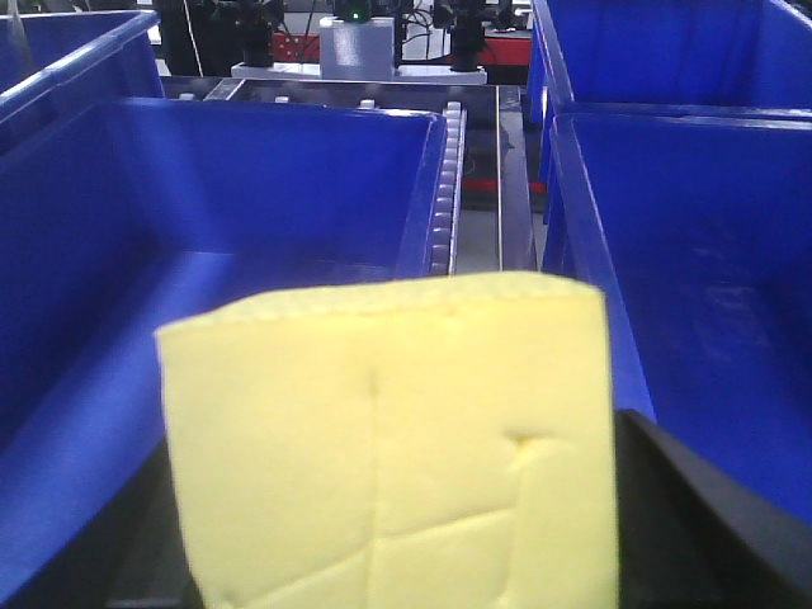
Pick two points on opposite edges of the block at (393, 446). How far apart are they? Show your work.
True size ≈ 5.9 cm
Endpoints: (171, 455), (613, 438)
Size in the image = √((613 − 171)² + (455 − 438)²) = 442 px
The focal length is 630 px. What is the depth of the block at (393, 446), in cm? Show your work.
Depth = focal length × true size ÷ size in the image = 630 × 5.9 ÷ 442 = 8.4 cm
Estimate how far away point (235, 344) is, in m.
0.078
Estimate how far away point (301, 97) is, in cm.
101.0
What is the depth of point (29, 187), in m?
0.522
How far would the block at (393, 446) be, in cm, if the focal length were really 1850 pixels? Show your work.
Depth = focal length × true size ÷ size in the image = 1850 × 5.9 ÷ 442 = 24.7 cm
